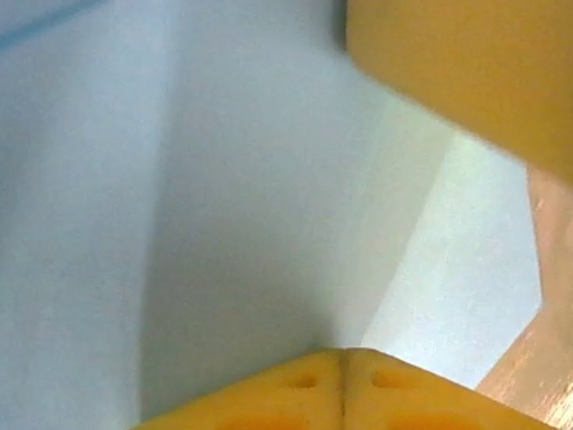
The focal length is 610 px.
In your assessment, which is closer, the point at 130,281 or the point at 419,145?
the point at 130,281

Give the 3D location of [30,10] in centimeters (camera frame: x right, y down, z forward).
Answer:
(-2.3, -1.9, 5.6)

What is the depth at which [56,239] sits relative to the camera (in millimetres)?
64

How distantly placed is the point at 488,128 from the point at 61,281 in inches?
1.84

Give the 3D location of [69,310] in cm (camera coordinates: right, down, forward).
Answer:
(-2.3, 1.0, 6.7)

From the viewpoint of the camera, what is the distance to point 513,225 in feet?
0.39

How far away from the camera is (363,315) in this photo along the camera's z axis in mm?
98

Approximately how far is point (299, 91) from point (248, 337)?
33 millimetres

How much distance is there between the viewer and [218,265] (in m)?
0.08

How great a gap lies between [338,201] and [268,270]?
0.046ft

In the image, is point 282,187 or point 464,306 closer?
point 282,187

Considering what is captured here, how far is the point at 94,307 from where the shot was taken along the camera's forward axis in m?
0.07

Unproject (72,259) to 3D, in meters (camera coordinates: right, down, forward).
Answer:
(-0.022, 0.004, 0.066)

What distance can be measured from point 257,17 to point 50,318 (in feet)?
0.13

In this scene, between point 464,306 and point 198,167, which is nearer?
point 198,167

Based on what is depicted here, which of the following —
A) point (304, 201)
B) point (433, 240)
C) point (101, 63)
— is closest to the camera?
point (101, 63)

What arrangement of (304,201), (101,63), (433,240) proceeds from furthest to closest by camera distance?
(433,240) > (304,201) > (101,63)

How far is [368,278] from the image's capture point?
0.314ft

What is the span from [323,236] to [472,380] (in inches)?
2.34

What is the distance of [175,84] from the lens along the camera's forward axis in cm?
6.6

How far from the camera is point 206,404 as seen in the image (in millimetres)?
77

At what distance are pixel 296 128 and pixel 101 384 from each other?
38mm

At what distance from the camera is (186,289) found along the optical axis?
0.08m
